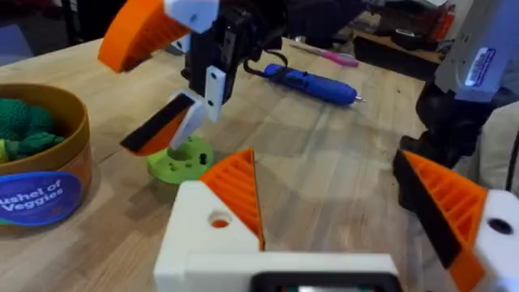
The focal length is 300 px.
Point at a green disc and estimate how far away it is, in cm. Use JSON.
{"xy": [177, 165], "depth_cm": 37.3}
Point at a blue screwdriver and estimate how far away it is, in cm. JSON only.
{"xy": [327, 89], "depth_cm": 61.2}
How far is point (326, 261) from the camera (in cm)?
8.4
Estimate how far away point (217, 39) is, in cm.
27.4
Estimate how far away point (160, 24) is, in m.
0.21
